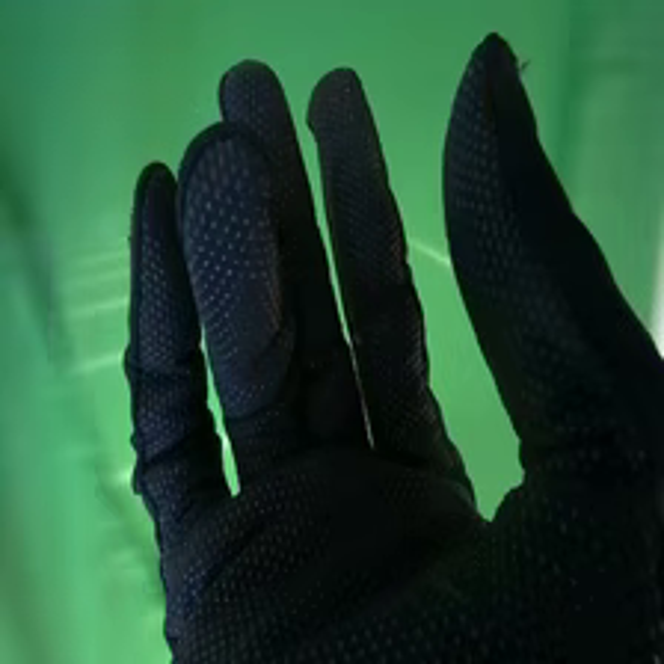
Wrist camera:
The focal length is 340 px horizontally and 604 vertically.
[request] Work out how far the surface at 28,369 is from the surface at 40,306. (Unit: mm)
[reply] Approximately 87 millimeters.
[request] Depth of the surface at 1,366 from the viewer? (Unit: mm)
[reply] Approximately 718 millimeters.
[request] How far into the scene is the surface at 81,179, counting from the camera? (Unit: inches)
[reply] Approximately 27.7 inches.
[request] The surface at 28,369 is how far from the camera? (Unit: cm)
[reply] Approximately 73.3 centimeters.
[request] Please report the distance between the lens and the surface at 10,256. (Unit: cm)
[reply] Approximately 69.1 centimeters.
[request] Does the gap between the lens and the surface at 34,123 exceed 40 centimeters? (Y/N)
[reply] Y.
